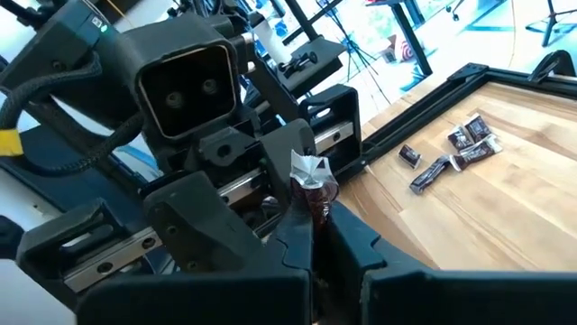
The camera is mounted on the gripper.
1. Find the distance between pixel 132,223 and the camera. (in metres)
0.148 metres.
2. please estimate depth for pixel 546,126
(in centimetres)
44.6 centimetres.
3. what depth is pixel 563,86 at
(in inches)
18.4 inches.
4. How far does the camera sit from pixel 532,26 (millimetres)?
2294 millimetres.
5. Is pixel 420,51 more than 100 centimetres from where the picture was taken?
Yep.
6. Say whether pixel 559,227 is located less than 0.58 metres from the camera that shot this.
Yep.
